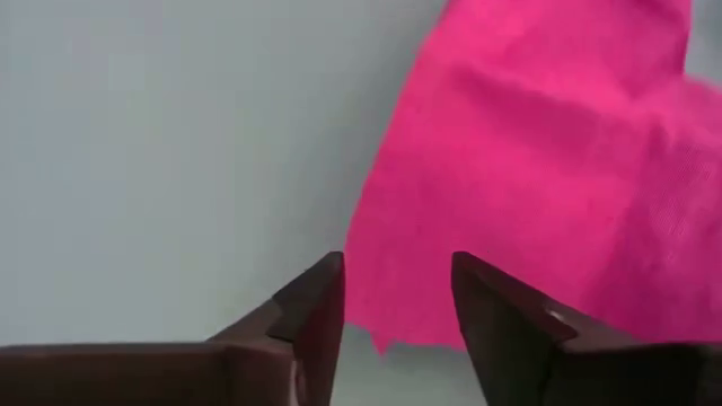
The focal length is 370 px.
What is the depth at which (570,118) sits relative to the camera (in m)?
0.156

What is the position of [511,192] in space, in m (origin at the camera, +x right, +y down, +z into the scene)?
(0.061, -0.006, 0.150)

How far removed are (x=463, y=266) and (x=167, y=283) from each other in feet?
0.492

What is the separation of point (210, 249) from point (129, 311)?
0.153ft

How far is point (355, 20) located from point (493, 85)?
11.9 centimetres

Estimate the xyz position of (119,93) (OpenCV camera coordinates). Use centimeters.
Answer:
(-14.2, -6.5, 21.0)

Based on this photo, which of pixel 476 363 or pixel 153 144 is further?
pixel 153 144

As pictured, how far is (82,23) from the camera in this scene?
0.222 metres

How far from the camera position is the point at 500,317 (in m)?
0.075

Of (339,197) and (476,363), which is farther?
(339,197)

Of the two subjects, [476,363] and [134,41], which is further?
[134,41]

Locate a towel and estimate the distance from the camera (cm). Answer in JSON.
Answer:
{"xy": [530, 169], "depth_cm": 15.3}

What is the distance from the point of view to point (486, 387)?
0.083m

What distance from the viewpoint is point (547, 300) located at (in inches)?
2.91

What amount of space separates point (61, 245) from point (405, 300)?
0.571 feet

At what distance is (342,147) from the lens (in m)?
0.204

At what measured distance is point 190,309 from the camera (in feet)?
0.574

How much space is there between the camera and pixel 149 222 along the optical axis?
0.616 ft
